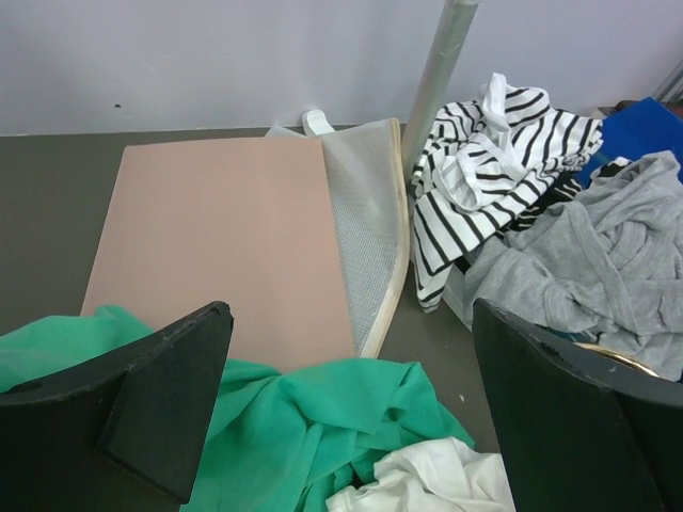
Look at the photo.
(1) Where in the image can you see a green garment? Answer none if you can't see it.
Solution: (288, 427)
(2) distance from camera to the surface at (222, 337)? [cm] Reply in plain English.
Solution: The surface at (222, 337) sits about 14.1 centimetres away.
